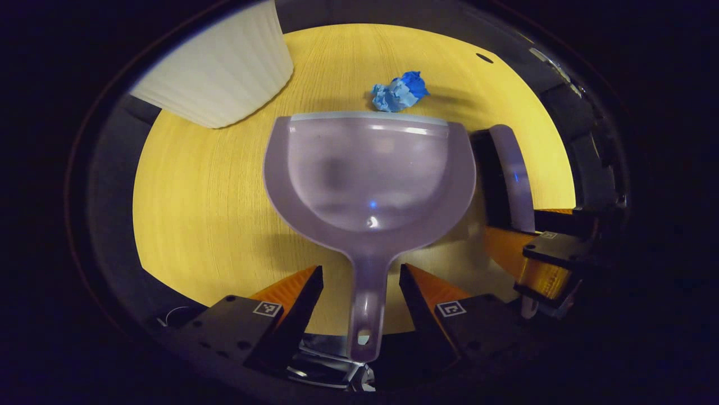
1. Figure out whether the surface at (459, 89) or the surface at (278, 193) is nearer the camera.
The surface at (278, 193)
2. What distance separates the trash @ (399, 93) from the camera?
15.9 cm
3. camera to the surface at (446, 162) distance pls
17.3 cm
